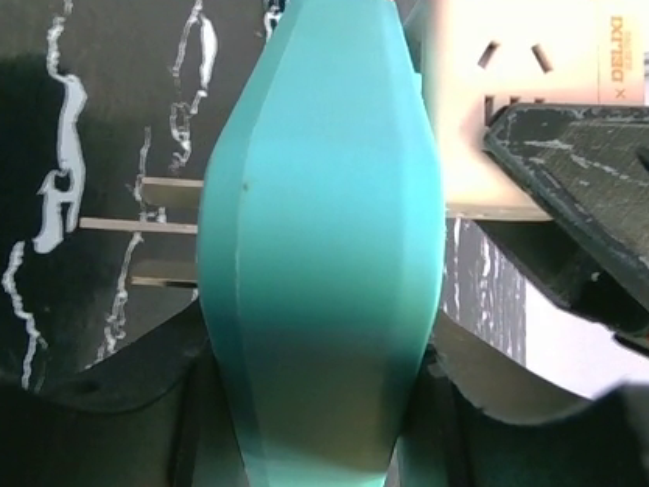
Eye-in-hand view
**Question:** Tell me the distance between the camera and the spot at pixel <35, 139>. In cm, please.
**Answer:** approx. 16.5 cm

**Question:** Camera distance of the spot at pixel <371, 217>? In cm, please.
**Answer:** approx. 8.2 cm

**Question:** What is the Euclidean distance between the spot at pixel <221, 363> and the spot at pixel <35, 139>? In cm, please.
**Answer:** approx. 10.7 cm

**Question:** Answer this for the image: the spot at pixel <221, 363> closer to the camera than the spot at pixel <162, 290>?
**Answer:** yes

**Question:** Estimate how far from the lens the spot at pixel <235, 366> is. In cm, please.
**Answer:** approx. 9.3 cm

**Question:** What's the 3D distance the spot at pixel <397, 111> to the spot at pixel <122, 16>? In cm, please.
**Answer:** approx. 13.4 cm

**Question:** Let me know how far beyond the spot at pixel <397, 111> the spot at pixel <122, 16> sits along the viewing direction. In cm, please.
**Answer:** approx. 9.6 cm

